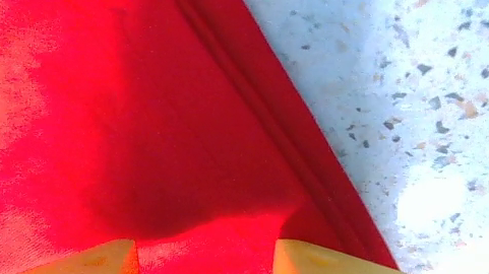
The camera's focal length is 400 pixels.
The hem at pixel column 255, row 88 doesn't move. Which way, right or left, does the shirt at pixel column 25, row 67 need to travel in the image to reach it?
right
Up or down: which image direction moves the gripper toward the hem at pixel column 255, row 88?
up
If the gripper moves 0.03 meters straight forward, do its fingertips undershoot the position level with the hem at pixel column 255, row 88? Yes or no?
no
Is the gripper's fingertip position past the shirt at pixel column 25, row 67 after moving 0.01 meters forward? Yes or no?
no
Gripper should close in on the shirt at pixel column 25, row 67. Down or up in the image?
up
